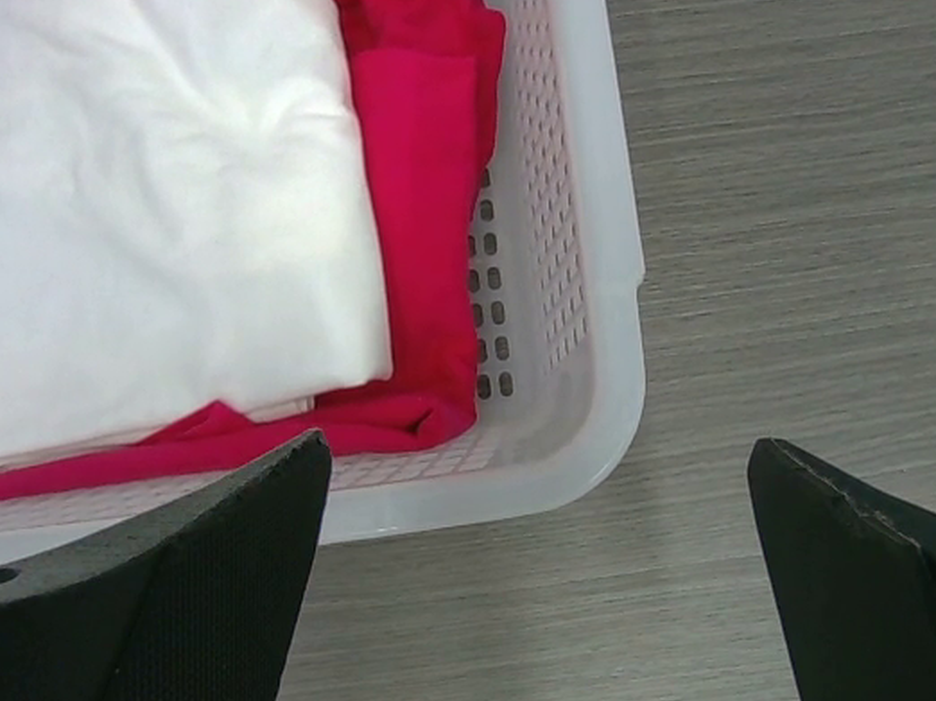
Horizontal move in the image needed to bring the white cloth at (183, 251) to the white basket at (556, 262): right.
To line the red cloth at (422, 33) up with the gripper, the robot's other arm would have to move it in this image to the right.
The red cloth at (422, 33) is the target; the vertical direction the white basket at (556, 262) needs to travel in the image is up.
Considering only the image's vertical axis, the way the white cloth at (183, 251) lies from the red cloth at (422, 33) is down.
